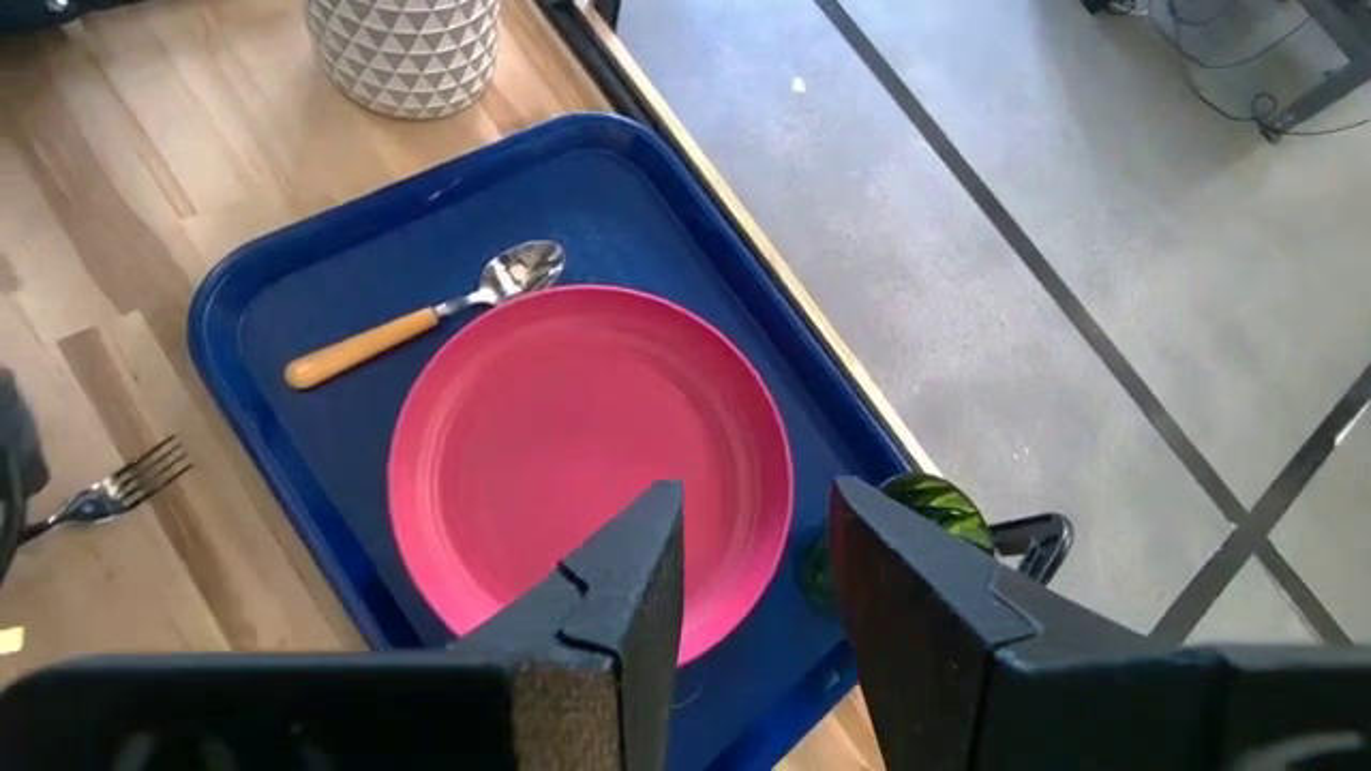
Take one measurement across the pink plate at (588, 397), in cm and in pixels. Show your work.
True size ≈ 25.0 cm
Edge pixels: (392, 441), (791, 494)
Size in the image = √((791 − 392)² + (494 − 441)²) = 403 px
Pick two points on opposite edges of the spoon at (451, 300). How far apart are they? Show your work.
True size ≈ 19.3 cm
Edge pixels: (286, 371), (564, 252)
Size in the image = √((564 − 286)² + (371 − 252)²) = 302 px
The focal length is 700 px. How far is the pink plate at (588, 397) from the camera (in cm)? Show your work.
Distance = focal length × true size / size in the image = 700 × 25.0 / 403 = 43.4 cm
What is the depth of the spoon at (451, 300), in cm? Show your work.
Distance = focal length × true size / size in the image = 700 × 19.3 / 302 = 44.7 cm
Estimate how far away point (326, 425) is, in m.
0.433
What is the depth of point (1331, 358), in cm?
208.2
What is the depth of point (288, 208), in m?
0.473
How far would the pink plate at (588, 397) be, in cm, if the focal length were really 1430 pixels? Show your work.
Distance = focal length × true size / size in the image = 1430 × 25.0 / 403 = 88.7 cm
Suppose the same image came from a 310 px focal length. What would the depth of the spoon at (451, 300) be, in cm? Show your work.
Distance = focal length × true size / size in the image = 310 × 19.3 / 302 = 19.8 cm
